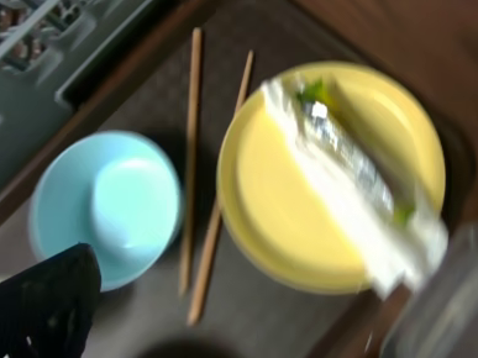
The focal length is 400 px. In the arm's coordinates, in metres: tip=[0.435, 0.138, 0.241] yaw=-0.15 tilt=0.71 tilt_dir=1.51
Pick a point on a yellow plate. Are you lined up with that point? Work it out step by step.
Yellow plate: at (288, 236)
Spot straight below the gripper: (314, 259)
Offset right in the picture ≈ -0.022 m
Offset up in the picture ≈ 0.019 m
Picture right, in the arm's axes = (cos(yaw), sin(yaw)) = (cos(-0.15), sin(-0.15)) = (0.989, -0.149)
Picture up, in the arm's axes = (-sin(yaw), cos(yaw)) = (0.149, 0.989)
Move = offset right · picture right + offset up · picture up = -0.022 · (0.989, -0.149) + 0.019 · (0.149, 0.989) = (-0.019, 0.022) m
Goal = tip + move = (0.435, 0.138) + (-0.019, 0.022) = (0.416, 0.160) m
Distance to move = √((-0.019)² + 0.022²) = 0.029 m
Lined up (within 0.02 m)? 0.029 ≥ 0.02, so no
